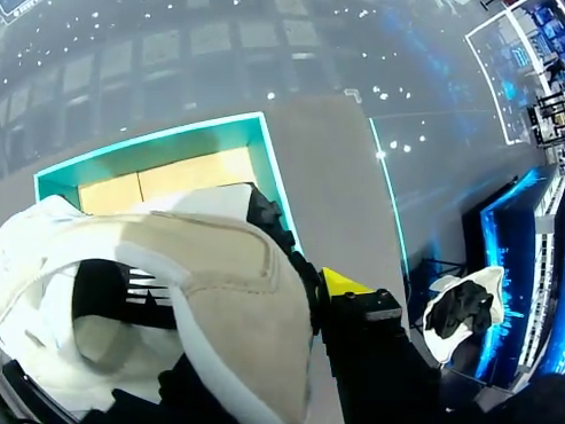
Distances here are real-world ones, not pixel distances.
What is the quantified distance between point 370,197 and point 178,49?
1.393 meters

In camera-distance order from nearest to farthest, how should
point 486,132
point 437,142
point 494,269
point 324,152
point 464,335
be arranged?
point 324,152 → point 494,269 → point 464,335 → point 437,142 → point 486,132

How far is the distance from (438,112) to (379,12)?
1.114 meters

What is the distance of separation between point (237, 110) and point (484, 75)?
355.9 cm

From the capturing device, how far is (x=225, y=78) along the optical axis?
1208 millimetres

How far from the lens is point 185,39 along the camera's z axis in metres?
1.135

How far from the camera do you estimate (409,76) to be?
157.2 centimetres

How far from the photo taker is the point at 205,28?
1168 mm

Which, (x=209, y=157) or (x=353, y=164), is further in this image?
(x=353, y=164)

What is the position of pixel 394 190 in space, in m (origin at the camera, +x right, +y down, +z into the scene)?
(0.735, -0.127, 1.473)

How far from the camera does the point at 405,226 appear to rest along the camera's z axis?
4.893 ft

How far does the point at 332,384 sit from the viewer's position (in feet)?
1.594

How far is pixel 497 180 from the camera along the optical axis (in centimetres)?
191.4

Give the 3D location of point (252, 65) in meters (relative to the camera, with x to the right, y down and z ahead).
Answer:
(-0.192, -0.858, 1.250)

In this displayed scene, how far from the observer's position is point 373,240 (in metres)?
0.511

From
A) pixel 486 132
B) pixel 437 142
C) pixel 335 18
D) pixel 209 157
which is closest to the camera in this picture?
pixel 209 157

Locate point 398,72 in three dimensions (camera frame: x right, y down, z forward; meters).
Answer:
(0.915, -1.089, 1.539)

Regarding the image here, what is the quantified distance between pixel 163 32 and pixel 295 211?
151.3 centimetres

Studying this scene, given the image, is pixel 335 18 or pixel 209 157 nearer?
pixel 209 157

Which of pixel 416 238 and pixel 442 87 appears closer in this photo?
pixel 416 238

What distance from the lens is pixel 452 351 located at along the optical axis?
103.5cm

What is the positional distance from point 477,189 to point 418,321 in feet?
4.538

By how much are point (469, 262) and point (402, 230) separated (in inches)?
38.04
